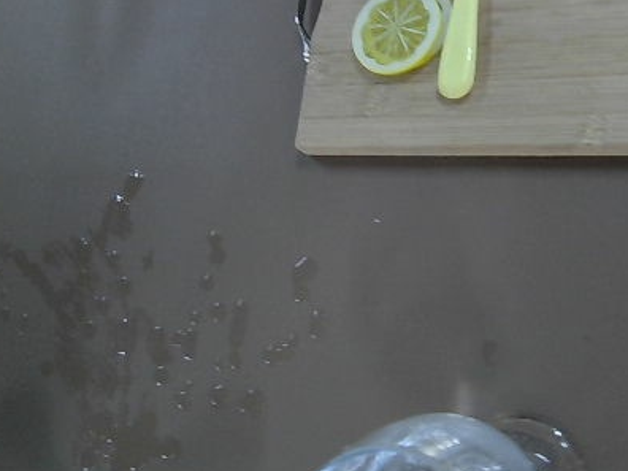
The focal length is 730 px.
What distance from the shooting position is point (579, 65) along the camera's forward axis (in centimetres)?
39.4

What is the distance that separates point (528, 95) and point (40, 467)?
411 millimetres

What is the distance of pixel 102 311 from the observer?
538 millimetres

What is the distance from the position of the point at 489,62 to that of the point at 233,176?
0.628ft

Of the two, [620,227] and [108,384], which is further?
[108,384]

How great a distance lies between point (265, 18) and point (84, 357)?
27.2 cm

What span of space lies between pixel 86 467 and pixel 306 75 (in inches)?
11.82

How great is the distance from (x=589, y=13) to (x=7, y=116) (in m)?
0.469

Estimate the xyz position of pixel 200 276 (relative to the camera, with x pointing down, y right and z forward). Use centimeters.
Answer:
(2.7, -7.6, 50.5)

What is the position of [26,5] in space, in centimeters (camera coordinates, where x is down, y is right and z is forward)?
(-19.8, -24.6, 64.7)

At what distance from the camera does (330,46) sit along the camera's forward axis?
47.2cm

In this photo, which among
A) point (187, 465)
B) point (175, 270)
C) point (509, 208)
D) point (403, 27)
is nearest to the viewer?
point (509, 208)

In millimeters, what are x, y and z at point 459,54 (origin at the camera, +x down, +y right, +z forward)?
(-106, 85, 420)

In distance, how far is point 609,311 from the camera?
0.378 m

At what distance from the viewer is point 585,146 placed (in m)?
0.386

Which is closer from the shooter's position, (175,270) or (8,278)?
(175,270)

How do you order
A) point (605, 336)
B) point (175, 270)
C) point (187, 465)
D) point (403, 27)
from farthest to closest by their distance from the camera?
point (175, 270) → point (187, 465) → point (403, 27) → point (605, 336)

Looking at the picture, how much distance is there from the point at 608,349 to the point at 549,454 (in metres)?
0.063

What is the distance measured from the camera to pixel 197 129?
53.3 cm

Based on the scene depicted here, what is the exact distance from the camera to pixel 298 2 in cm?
50.9

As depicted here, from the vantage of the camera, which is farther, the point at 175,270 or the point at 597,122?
the point at 175,270

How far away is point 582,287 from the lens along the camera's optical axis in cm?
38.6

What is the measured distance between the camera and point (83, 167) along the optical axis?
0.576 m
